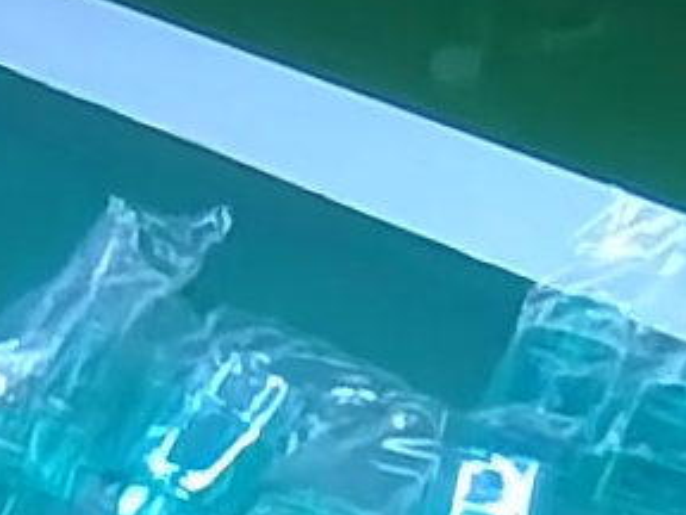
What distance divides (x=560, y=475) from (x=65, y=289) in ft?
0.555

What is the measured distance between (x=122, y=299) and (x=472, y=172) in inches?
4.89

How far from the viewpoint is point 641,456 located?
38.4 cm

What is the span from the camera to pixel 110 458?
0.427 meters

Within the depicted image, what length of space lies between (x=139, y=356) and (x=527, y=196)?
0.132 meters

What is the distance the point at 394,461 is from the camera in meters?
0.399

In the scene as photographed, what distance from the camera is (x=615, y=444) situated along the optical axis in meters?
0.387

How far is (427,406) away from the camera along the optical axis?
1.328 ft

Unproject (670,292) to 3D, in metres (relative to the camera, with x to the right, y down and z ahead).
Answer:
(0.098, 0.010, 0.420)

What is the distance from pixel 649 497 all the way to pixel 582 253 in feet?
0.273

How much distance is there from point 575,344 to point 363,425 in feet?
0.214

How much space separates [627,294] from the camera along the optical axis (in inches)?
16.65

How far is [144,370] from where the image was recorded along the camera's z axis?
441 millimetres

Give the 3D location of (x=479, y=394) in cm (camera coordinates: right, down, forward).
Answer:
(3.9, 3.9, 40.5)

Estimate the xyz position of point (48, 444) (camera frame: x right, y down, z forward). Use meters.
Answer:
(-0.084, 0.054, 0.419)

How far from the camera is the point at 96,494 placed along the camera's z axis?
1.382ft

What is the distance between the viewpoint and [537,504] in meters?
0.384

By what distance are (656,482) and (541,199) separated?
11.0cm
